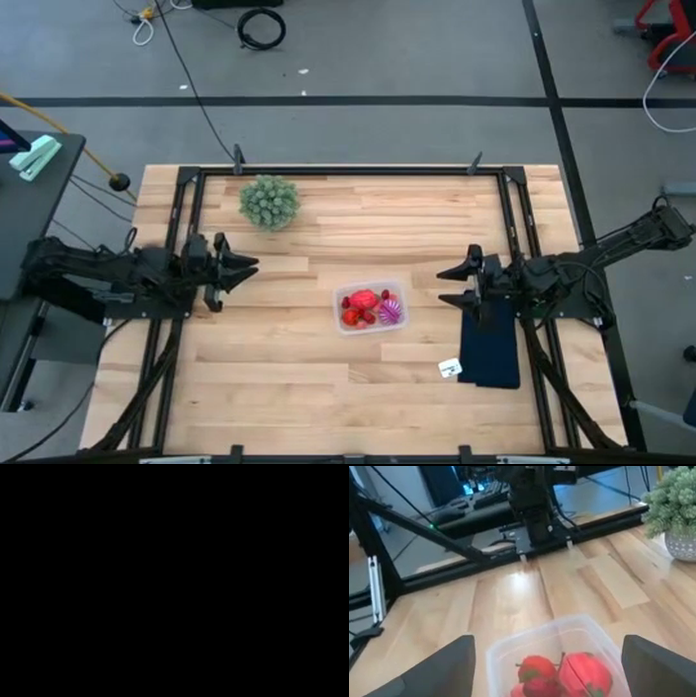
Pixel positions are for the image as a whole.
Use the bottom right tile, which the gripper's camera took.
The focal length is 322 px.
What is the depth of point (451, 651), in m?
0.091
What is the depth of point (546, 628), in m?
0.361
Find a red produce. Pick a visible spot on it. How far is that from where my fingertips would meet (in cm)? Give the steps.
Where the fingertips would meet: at (554, 645), depth ~ 10.9 cm
Red produce: at (567, 677), depth ~ 29.1 cm
Forward = object depth - fingertip depth = 29.1 - 10.9 = 18.2 cm
Right of the fingertips ~ 3.0 cm
Down from the fingertips ~ 6.0 cm
Straight-line distance = sqrt(forward**2 + right**2 + down**2) = sqrt(18.2**2 + 3.0**2 + 6.0**2) = 19.4 cm
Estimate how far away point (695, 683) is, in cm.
7.0
